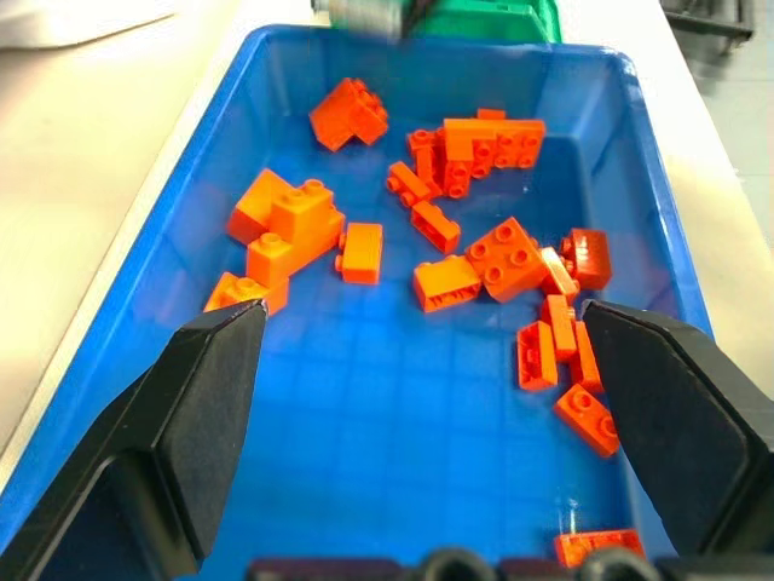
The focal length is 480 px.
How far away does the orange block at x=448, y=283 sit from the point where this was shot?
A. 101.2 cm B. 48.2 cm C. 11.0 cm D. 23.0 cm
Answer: D
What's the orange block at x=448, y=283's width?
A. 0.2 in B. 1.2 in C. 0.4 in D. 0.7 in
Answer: B
